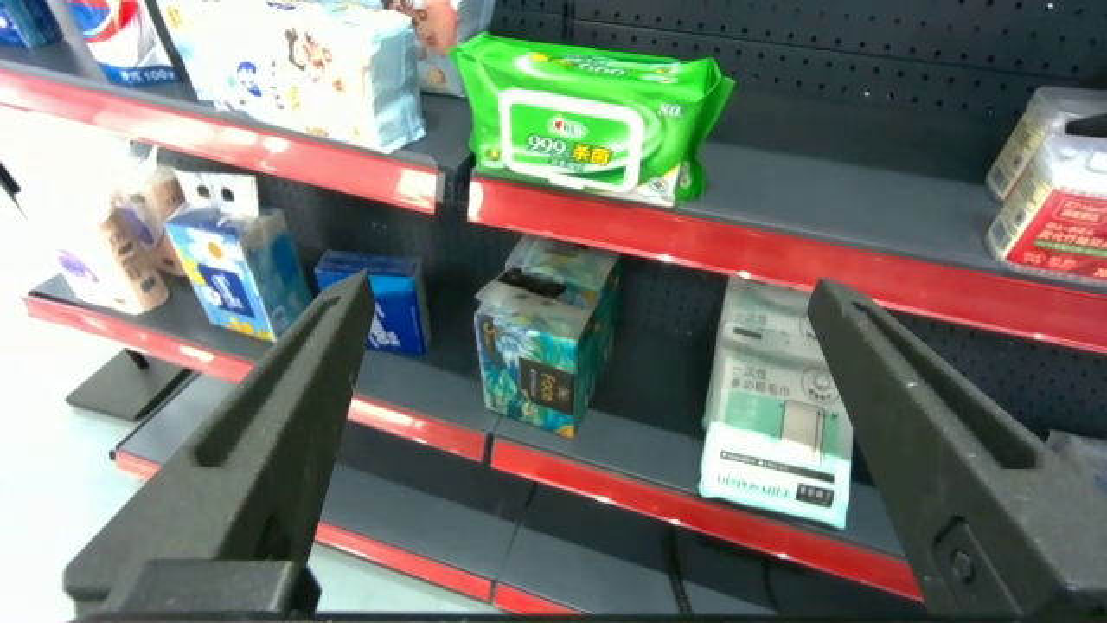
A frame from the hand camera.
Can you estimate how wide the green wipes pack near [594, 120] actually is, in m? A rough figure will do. ~0.11 m.
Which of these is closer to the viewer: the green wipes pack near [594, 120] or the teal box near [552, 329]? The green wipes pack.
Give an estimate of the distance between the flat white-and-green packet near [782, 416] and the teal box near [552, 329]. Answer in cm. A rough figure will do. ~31 cm.
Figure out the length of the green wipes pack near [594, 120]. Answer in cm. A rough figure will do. ~19 cm.
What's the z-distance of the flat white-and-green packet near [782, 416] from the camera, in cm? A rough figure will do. ~70 cm.
